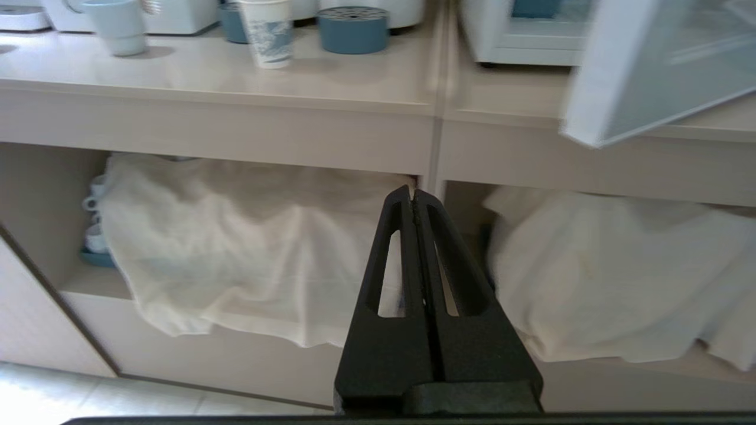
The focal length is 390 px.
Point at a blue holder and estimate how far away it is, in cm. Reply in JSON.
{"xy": [352, 25], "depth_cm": 60.9}
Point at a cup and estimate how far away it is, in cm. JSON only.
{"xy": [263, 25], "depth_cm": 52.8}
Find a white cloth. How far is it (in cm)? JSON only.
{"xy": [240, 236], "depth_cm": 79.5}
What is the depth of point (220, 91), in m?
0.505
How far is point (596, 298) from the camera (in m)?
0.728
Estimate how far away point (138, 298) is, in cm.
83.5
